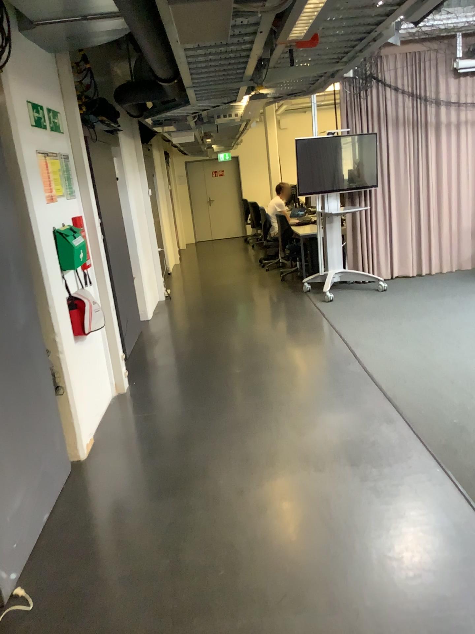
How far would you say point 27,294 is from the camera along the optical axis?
2637 millimetres

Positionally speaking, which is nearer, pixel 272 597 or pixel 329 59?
pixel 272 597

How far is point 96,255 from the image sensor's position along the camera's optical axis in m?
3.72

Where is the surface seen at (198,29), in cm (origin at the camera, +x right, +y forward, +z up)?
(-13, 183, 98)

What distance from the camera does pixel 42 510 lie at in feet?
8.55

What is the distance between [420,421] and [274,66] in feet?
7.30

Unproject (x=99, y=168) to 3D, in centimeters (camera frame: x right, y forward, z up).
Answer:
(-119, 453, 122)

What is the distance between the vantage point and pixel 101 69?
12.3ft

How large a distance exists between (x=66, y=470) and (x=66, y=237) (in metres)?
1.39

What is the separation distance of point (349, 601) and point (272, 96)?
3.32 metres

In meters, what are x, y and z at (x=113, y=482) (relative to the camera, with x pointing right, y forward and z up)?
(-0.68, 2.91, -0.96)

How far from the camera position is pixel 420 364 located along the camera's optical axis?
4.07m

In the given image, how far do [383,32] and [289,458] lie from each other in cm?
228

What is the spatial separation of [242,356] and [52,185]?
225 centimetres

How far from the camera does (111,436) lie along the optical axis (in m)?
3.47

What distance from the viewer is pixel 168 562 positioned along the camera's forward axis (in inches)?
88.8

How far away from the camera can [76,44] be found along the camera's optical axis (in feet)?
10.9

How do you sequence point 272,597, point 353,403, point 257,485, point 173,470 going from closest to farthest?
point 272,597 < point 257,485 < point 173,470 < point 353,403

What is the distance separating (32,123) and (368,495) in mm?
2702

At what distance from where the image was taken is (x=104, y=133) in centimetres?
471

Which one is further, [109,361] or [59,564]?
[109,361]

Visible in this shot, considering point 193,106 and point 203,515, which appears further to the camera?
point 193,106

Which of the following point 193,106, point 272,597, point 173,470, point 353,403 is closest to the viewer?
point 272,597
